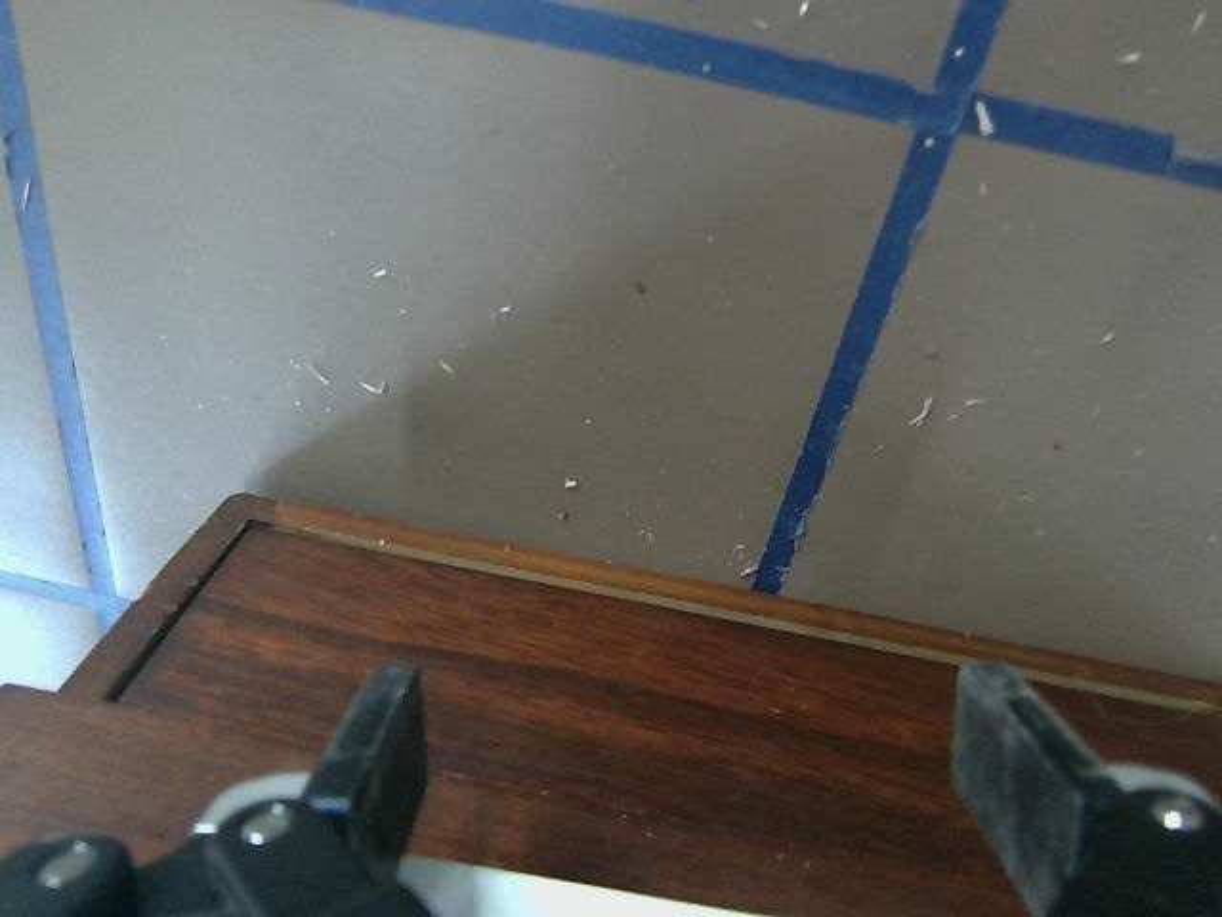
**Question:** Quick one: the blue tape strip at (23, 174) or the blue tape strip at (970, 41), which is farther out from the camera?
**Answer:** the blue tape strip at (23, 174)

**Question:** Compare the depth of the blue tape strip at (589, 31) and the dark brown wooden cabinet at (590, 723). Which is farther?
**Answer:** the dark brown wooden cabinet

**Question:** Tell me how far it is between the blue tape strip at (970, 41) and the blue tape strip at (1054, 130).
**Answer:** about 30 millimeters

